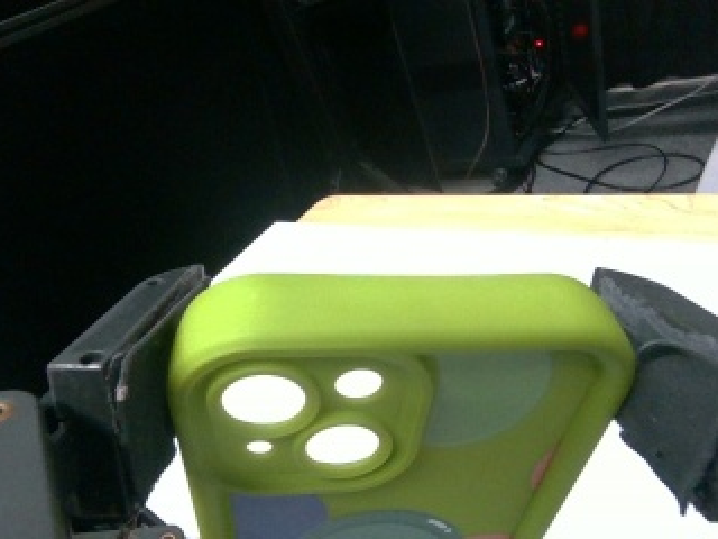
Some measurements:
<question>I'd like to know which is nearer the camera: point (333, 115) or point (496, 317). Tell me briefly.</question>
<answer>The nearer one is point (496, 317).</answer>
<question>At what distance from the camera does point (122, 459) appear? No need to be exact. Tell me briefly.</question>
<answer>66 millimeters from the camera.</answer>
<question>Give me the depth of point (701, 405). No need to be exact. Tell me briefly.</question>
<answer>68 millimeters.</answer>
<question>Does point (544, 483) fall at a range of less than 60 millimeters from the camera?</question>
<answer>no</answer>
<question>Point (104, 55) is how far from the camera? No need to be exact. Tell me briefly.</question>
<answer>Close to 1054 millimeters.</answer>
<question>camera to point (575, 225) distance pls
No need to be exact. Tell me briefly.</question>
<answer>It's 452 millimeters away.</answer>
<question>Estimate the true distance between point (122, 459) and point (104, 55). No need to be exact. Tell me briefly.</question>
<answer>About 1229 millimeters, straight-line.</answer>
